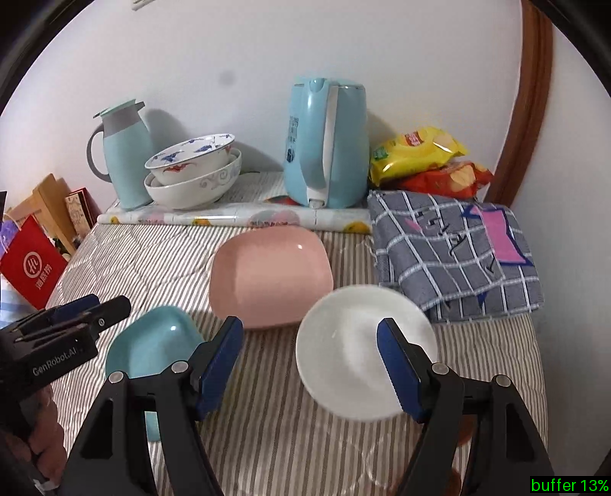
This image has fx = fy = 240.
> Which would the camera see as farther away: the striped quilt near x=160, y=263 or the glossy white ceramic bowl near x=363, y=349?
The striped quilt.
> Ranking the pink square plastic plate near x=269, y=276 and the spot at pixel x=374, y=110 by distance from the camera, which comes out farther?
The spot at pixel x=374, y=110, it's more distant.
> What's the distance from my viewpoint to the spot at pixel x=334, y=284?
0.288m.
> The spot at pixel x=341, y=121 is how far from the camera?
Looks like 0.275m.
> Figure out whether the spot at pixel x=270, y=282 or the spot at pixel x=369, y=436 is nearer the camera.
The spot at pixel x=369, y=436 sits closer.
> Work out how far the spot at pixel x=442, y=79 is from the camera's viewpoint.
Looks like 0.297m.
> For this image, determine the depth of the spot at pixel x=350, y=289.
Looks like 0.213m.
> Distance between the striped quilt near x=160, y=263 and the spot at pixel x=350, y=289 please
roughly 0.290m
